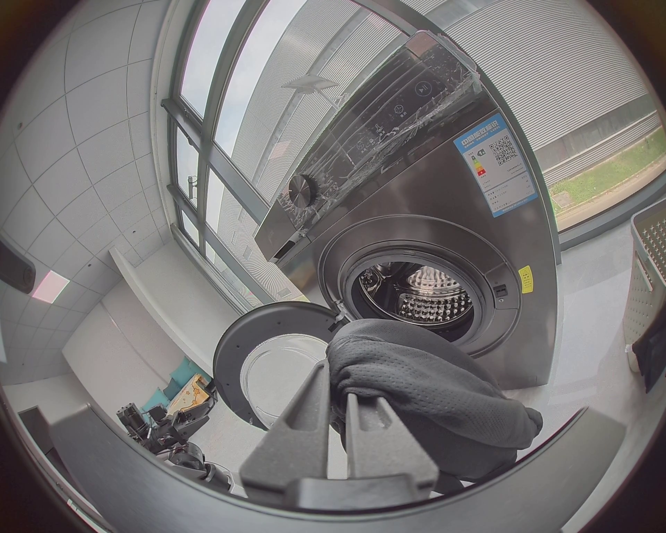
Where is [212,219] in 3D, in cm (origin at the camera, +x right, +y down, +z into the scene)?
(-168.6, -65.7, 218.5)

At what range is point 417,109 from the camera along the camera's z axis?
148 mm

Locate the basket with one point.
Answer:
(649, 272)

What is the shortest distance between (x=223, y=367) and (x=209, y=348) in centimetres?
332.4

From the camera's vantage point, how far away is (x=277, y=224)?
0.405 meters

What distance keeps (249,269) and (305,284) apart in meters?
2.288

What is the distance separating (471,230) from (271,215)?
39.7 centimetres

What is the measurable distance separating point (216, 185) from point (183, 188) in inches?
47.16

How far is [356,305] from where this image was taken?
1.545ft

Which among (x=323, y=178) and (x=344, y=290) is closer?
(x=323, y=178)

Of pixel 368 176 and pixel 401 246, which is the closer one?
pixel 368 176

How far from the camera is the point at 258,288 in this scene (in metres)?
2.611

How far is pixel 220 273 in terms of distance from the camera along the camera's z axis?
3.291m

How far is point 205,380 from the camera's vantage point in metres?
2.301

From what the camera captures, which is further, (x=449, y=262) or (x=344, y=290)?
(x=344, y=290)

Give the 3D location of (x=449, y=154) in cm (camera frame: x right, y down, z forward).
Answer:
(13.6, -13.1, 16.8)

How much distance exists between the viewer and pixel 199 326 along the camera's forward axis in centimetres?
281.2

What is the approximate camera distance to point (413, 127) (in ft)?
0.538
